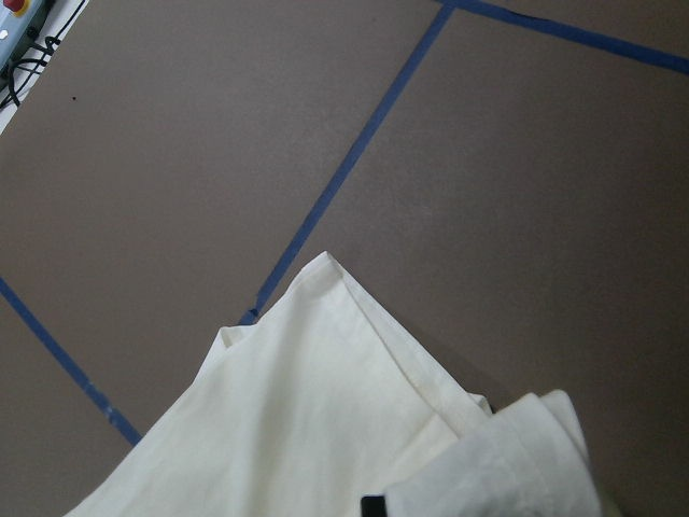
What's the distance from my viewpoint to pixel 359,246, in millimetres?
333 mm.
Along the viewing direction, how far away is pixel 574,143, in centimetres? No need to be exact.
30 cm.
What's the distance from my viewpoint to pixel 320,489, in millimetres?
291 mm.
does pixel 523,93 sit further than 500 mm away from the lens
Nope.
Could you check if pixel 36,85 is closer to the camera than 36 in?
Yep.
